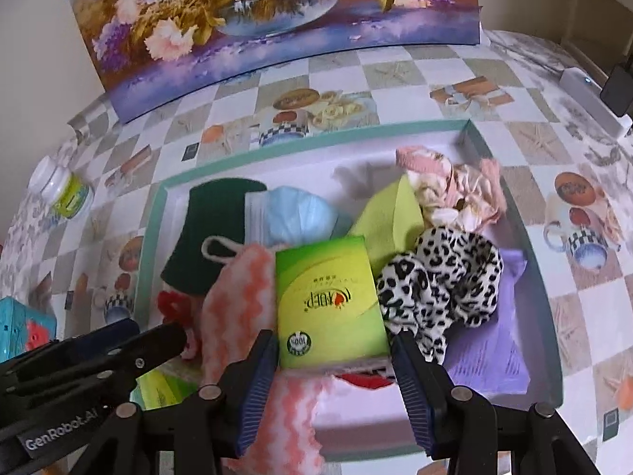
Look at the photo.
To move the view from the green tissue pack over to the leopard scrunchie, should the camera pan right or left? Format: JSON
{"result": "right"}
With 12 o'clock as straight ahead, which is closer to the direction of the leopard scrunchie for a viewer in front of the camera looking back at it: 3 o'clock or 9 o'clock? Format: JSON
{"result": "9 o'clock"}
